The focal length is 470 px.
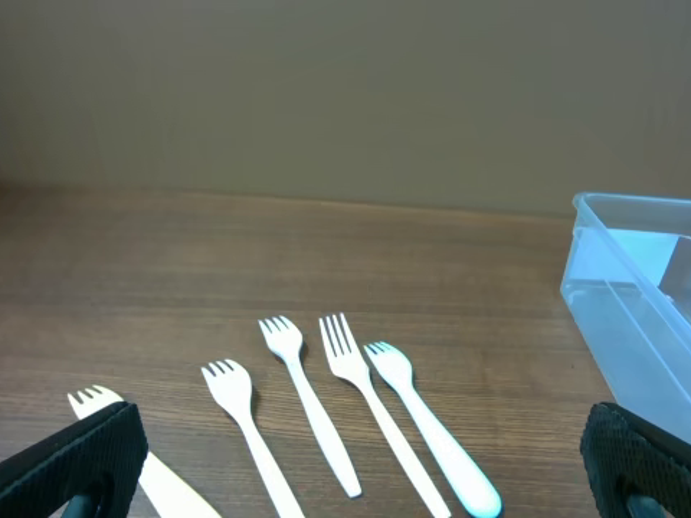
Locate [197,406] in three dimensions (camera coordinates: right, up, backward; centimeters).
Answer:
(-9.9, -9.9, -31.8)

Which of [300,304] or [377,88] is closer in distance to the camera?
[300,304]

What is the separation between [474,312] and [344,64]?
32.7cm

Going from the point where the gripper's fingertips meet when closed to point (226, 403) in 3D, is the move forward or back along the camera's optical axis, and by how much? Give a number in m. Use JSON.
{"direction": "forward", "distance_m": 0.217}

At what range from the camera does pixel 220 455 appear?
0.29 metres

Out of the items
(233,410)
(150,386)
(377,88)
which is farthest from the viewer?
(377,88)

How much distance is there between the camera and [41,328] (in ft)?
1.26

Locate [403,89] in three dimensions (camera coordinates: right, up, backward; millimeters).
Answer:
(70, 201, -553)

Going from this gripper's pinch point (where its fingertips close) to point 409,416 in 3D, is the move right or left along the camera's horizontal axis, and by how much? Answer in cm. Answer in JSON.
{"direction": "right", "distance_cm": 4.0}

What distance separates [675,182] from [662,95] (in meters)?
0.12

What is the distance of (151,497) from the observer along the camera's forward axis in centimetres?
25.5

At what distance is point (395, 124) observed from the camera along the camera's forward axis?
0.57 meters

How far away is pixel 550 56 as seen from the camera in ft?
1.69

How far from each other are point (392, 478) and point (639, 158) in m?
0.51

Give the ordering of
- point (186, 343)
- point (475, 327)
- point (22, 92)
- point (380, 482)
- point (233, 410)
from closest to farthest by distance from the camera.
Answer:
1. point (380, 482)
2. point (233, 410)
3. point (186, 343)
4. point (475, 327)
5. point (22, 92)

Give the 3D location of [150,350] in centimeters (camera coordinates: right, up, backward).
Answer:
(-14.9, -7.0, -36.5)

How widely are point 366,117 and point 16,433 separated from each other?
0.46m

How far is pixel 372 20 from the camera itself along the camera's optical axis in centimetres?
52.0

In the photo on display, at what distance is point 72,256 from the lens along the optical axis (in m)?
0.48

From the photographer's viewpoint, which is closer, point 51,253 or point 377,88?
point 51,253

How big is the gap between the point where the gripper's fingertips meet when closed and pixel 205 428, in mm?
239

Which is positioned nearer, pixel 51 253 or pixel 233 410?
pixel 233 410

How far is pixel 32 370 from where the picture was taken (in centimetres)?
34.5

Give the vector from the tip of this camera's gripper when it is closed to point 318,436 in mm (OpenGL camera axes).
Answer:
(-20, -79, -202)

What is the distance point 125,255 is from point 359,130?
303 mm

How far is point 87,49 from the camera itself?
0.57 meters

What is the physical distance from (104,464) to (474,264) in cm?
44.8
